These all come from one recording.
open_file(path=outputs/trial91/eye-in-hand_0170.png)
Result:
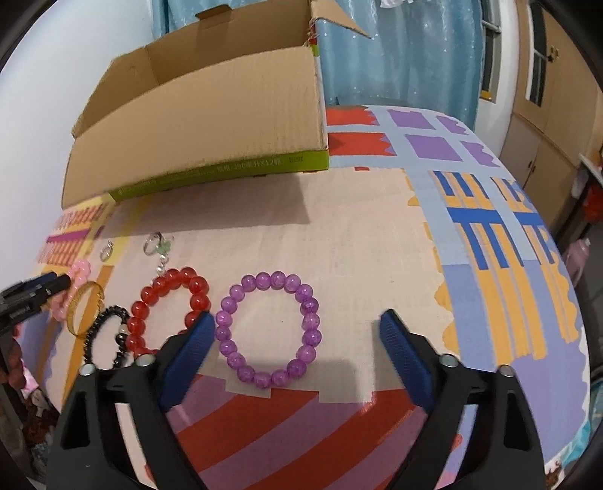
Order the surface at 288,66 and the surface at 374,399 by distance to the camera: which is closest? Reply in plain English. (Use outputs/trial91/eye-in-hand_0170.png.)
From the camera's viewpoint, the closer of the surface at 288,66 and the surface at 374,399 is the surface at 374,399.
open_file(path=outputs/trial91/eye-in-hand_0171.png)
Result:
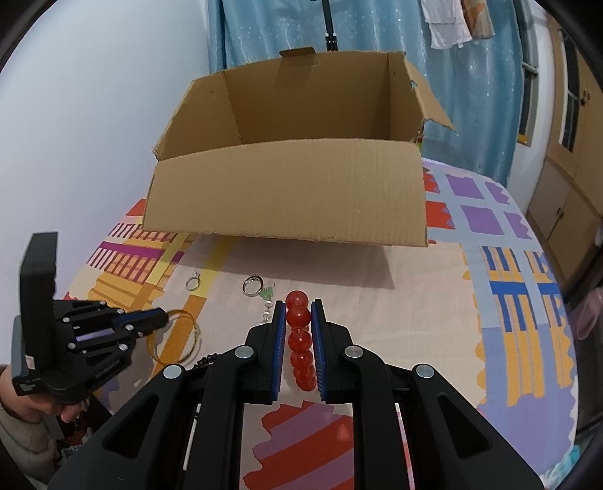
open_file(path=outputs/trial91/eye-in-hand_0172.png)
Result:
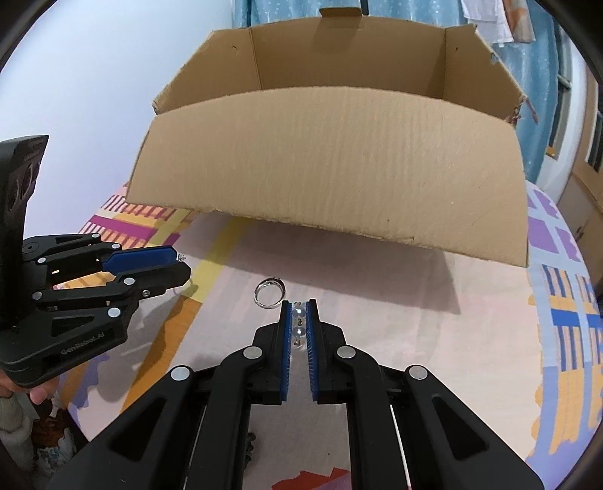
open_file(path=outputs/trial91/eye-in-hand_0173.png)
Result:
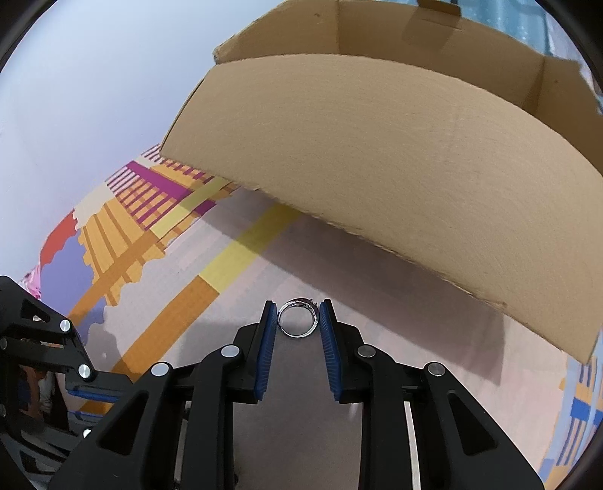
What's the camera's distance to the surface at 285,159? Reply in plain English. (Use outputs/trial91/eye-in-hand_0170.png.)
The range from the camera to the surface at 285,159 is 20.5 centimetres.
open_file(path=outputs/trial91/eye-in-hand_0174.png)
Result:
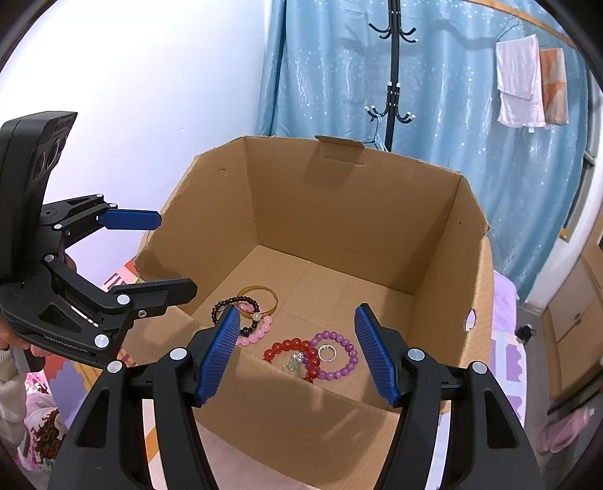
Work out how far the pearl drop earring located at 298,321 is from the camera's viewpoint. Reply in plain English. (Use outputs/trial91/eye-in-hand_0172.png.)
The pearl drop earring located at 298,321 is at a depth of 12.2 centimetres.
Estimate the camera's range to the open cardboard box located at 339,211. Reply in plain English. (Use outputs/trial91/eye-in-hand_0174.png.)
The open cardboard box located at 339,211 lies at roughly 31.9 centimetres from the camera.
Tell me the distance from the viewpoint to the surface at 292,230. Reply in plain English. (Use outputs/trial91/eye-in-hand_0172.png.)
The camera is separated from the surface at 292,230 by 20.9 centimetres.
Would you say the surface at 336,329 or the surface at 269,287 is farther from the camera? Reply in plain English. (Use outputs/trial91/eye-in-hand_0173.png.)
Of the surface at 336,329 and the surface at 269,287, the one sitting further away is the surface at 269,287.
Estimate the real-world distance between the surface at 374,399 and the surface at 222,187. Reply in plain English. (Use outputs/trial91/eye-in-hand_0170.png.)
The surface at 222,187 lies at a distance from the surface at 374,399 of about 22.2 centimetres.
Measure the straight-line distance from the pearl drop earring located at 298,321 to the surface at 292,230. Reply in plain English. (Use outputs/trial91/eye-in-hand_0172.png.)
The straight-line distance between the pearl drop earring located at 298,321 and the surface at 292,230 is 10.5 centimetres.
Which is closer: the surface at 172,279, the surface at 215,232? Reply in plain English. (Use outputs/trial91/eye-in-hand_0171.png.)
Of the surface at 172,279 and the surface at 215,232, nearest the camera position is the surface at 215,232.
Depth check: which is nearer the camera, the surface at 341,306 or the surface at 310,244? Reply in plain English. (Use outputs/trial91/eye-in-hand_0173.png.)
Weighing the surface at 341,306 against the surface at 310,244 for camera distance, the nearer is the surface at 341,306.
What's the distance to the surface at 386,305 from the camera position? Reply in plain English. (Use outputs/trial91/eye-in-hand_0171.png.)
The distance from the camera to the surface at 386,305 is 20.2 centimetres.
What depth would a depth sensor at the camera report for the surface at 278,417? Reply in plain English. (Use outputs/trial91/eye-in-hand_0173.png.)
From the lens, the surface at 278,417 is about 9.6 centimetres away.
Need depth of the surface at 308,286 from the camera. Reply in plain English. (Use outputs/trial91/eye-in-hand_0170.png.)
From where the picture was taken, the surface at 308,286 is about 13.7 centimetres away.
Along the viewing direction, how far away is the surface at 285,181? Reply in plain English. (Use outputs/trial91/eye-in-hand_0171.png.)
The surface at 285,181 lies at roughly 19.3 centimetres from the camera.
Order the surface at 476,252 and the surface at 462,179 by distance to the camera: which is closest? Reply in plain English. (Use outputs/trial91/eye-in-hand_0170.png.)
The surface at 476,252 and the surface at 462,179 differ in depth, and the closer of them is the surface at 476,252.
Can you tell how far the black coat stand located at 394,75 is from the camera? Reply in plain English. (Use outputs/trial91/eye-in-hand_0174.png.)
The black coat stand located at 394,75 appears at a camera distance of 62.0 centimetres.
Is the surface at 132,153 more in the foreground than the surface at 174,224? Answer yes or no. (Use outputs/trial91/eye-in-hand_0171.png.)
No.
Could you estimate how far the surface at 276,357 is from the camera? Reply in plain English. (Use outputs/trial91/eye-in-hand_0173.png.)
Seen from the camera, the surface at 276,357 lies at a depth of 11.7 centimetres.
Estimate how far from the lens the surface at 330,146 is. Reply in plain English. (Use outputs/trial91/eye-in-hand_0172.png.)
In camera coordinates, the surface at 330,146 has a depth of 11.4 centimetres.
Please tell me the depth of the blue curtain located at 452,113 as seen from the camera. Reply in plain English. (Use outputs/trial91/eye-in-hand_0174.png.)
Seen from the camera, the blue curtain located at 452,113 lies at a depth of 72.7 centimetres.
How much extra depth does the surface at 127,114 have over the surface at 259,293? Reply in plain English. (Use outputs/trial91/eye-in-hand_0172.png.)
The depth gap between the surface at 259,293 and the farther surface at 127,114 is 42.6 centimetres.
